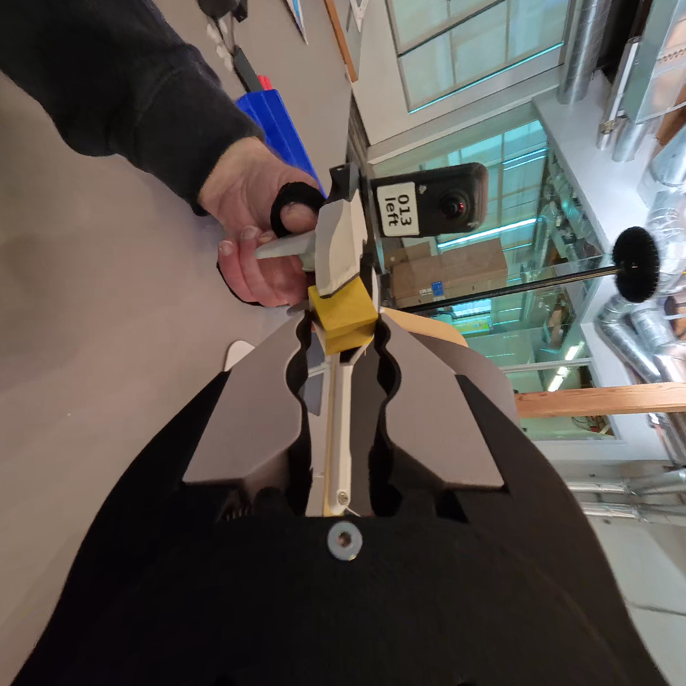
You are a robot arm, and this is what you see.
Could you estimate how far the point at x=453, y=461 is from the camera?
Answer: 6.7 cm
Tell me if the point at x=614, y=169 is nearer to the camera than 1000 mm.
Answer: No
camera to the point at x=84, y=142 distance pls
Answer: 20.8 cm
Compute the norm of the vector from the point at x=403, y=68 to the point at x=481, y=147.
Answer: 166.1 cm
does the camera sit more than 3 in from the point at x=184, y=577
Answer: No
